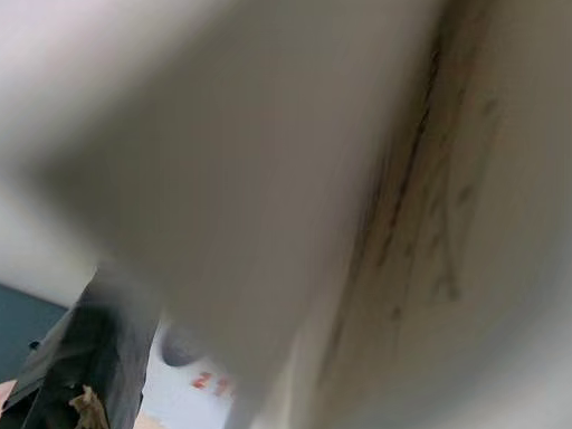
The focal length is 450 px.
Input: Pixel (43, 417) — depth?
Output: 2.3 in
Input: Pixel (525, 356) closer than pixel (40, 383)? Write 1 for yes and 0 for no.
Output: 0
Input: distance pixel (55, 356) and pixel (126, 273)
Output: 0.6 in
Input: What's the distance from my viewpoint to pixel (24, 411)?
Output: 2.4 in
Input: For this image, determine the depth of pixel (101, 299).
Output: 2.6 in
